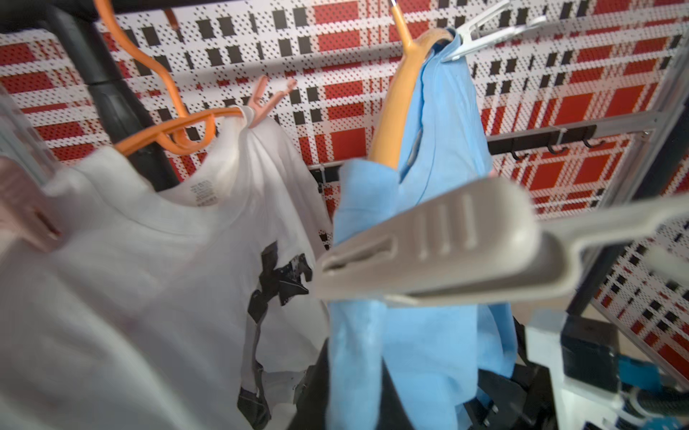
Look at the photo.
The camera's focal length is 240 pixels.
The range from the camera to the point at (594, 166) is 59 centimetres.
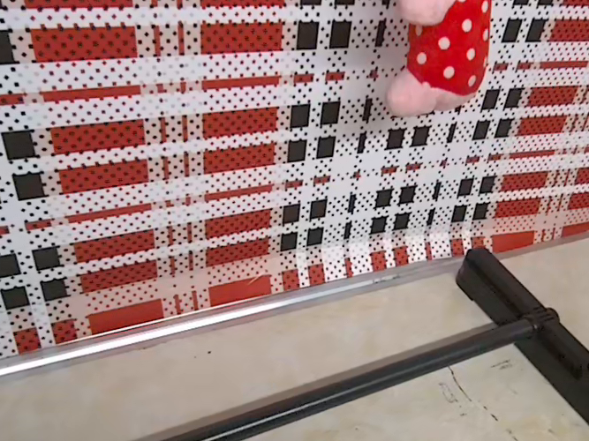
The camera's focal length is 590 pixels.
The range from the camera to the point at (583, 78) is 67 centimetres.
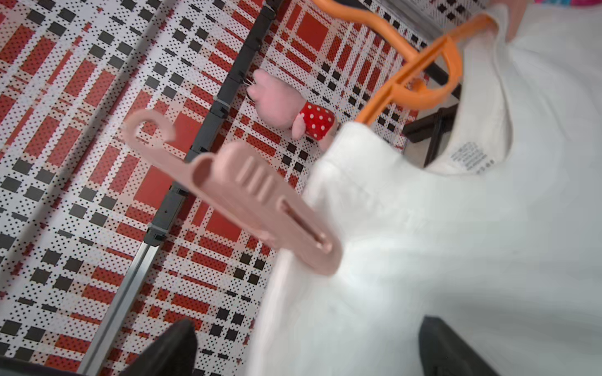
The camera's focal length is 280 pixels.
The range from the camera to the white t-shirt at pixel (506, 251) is 12 centimetres.
